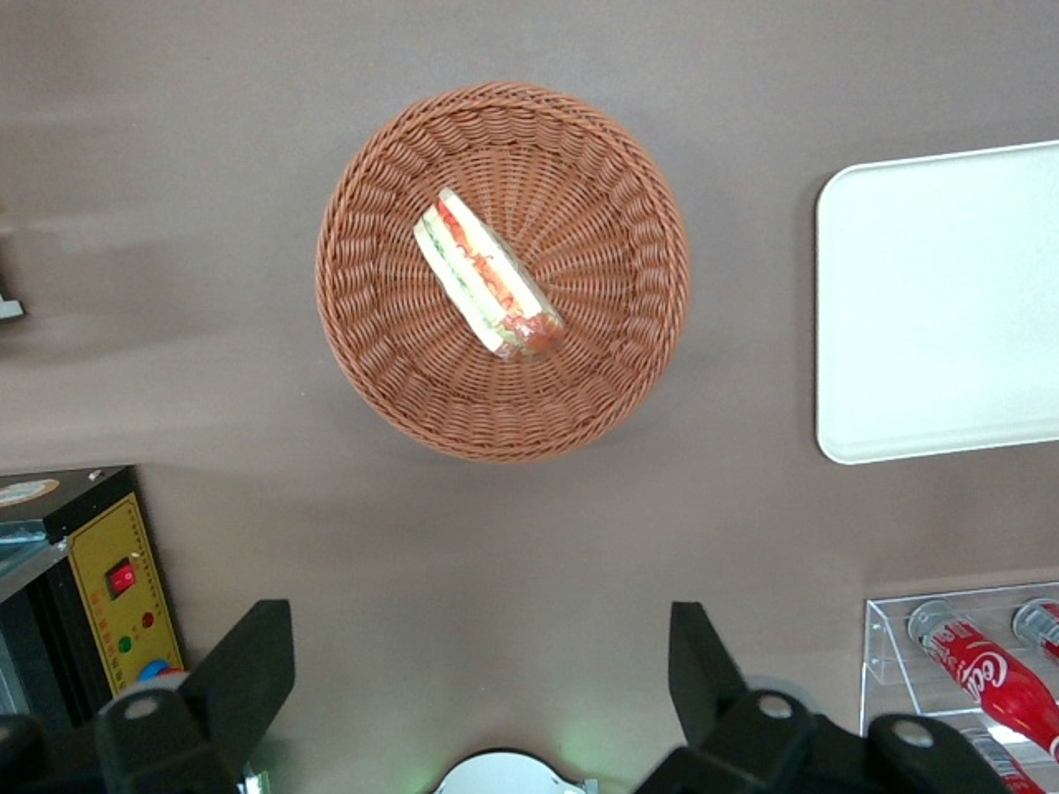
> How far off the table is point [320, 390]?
About 0.000 meters.
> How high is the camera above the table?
About 0.565 meters.
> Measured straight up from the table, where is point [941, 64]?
About 0.000 meters.
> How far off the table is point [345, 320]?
About 0.045 meters.
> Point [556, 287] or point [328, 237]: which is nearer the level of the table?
Point [556, 287].
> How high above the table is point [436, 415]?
About 0.037 meters.
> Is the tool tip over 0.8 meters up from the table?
No.
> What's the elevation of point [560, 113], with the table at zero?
About 0.061 meters.
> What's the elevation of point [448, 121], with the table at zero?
About 0.046 meters.
